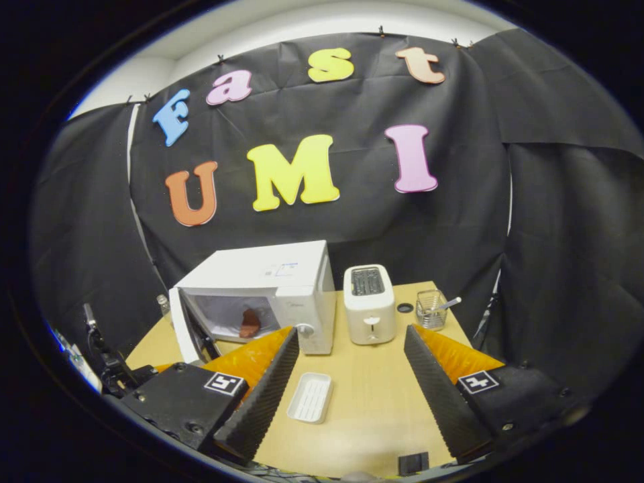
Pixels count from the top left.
nearest pick (pixel 312,187, the toaster at 368,304)	toaster at 368,304
the toaster at 368,304 → pixel 437,247 length (centimetres)	54
pixel 398,332 z distance from camera (centimetres)	54
pixel 332,371 z-depth (centimetres)	44
foreground pick, pixel 380,320 vs pixel 437,247	pixel 380,320
measured depth of pixel 237,342 (centimetres)	57
dist pixel 237,342 to pixel 312,187 (centimetres)	69
